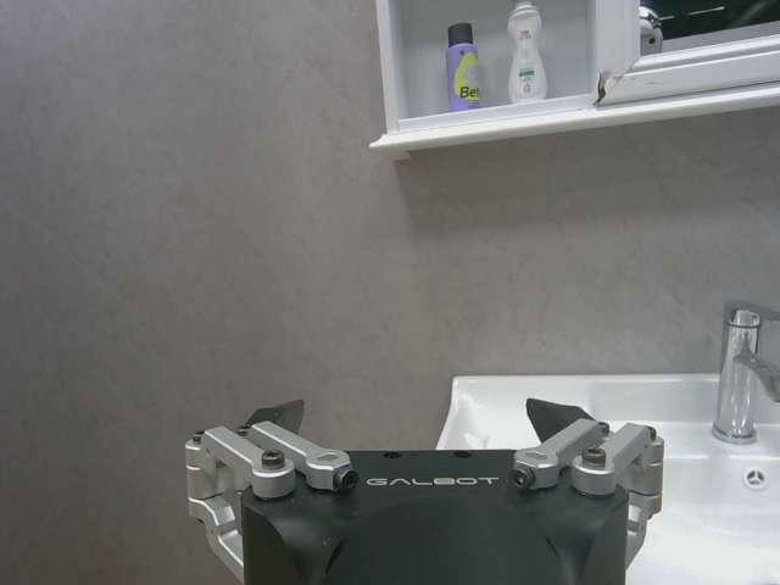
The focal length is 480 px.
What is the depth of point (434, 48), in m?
0.725
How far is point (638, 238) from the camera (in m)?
0.703
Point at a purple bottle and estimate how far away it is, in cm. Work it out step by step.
Pixel: (464, 92)
Edge pixels: (448, 68), (478, 66)
Size in the image = √((478 − 448)² + (68 − 66)²) = 30 px
True size ≈ 4.2 cm
Depth = focal length × true size / size in the image = 480 × 4.2 / 30 = 67.2 cm
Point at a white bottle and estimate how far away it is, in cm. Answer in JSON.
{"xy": [527, 73], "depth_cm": 62.5}
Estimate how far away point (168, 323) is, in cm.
93.7
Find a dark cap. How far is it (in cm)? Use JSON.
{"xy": [461, 33], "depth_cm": 65.3}
